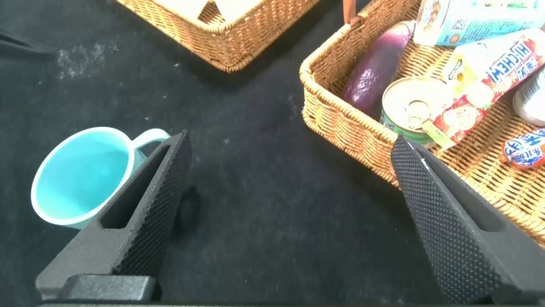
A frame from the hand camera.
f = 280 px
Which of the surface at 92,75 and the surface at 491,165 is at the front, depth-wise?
the surface at 491,165
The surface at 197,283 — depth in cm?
24.7 centimetres
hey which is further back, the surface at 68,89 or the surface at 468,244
the surface at 68,89
